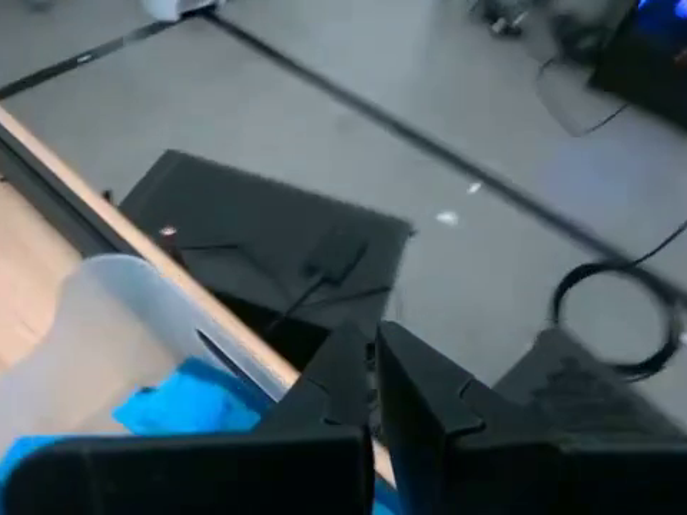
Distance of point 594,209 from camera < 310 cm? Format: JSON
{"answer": true}
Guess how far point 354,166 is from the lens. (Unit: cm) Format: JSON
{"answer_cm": 150.7}
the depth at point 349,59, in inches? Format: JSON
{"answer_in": 74.2}
